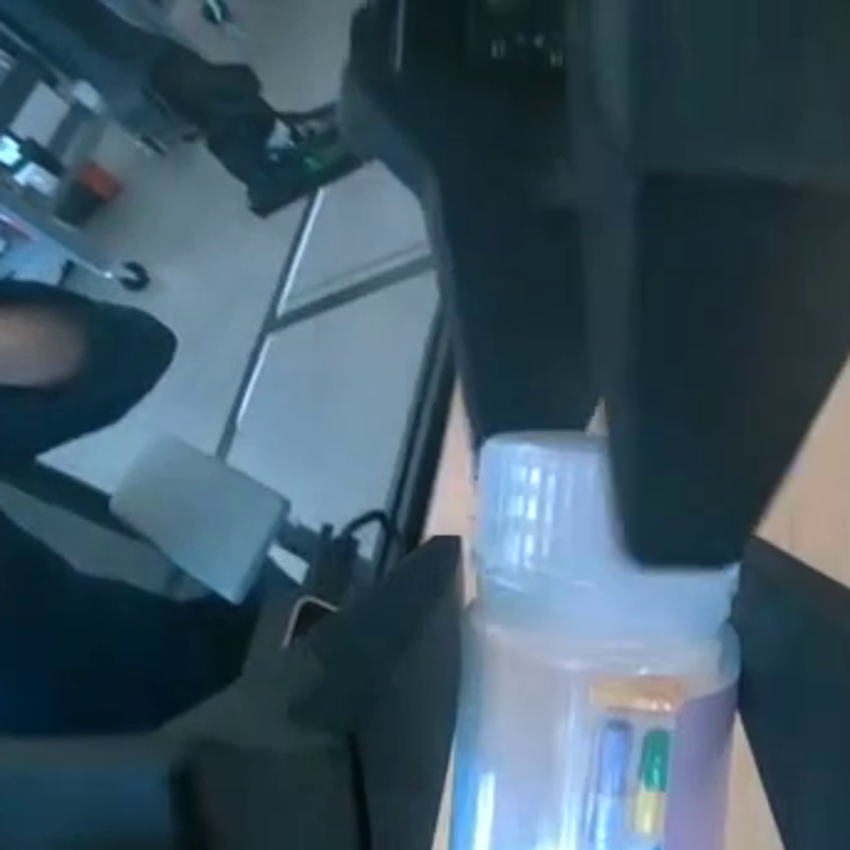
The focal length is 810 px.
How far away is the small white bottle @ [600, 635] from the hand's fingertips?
~15 mm.

